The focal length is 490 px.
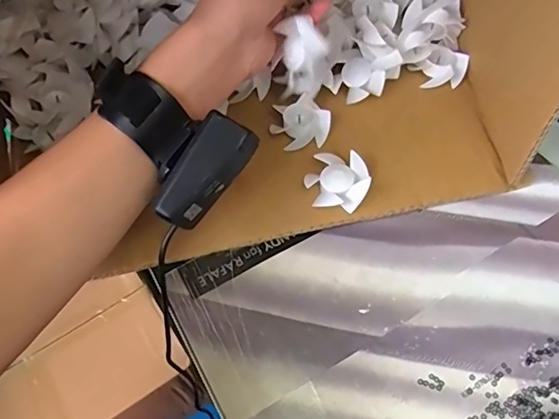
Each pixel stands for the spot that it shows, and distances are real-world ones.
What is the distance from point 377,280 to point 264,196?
0.102 metres

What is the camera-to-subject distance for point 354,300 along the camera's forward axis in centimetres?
32.8

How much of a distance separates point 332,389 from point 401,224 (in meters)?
0.126

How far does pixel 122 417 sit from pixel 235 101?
0.552 metres

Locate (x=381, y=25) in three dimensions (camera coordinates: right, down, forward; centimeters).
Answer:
(7.7, -13.9, 37.0)

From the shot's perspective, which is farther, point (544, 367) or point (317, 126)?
point (317, 126)

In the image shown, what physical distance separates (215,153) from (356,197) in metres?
0.113

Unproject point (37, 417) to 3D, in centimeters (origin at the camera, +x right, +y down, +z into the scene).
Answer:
(-35.2, 30.3, 71.7)

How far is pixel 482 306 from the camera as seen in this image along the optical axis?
323mm

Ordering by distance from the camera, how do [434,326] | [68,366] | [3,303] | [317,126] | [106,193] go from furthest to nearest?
[68,366] → [317,126] → [434,326] → [106,193] → [3,303]

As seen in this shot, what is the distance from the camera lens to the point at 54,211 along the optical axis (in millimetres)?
269

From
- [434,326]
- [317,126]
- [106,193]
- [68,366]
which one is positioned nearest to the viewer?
[106,193]

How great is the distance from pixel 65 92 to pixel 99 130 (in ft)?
0.442

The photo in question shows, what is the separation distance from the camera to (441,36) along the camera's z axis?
0.398m

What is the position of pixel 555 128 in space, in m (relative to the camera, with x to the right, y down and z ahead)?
(0.225, -0.066, 0.401)

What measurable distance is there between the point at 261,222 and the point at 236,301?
6.0 cm

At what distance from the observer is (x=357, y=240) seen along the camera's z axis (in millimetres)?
351

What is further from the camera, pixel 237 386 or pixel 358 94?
pixel 358 94

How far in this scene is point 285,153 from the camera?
379 millimetres

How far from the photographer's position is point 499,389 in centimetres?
29.7

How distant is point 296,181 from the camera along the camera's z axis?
36.4cm

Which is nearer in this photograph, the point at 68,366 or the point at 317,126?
the point at 317,126

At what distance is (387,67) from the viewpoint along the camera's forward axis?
1.240 feet
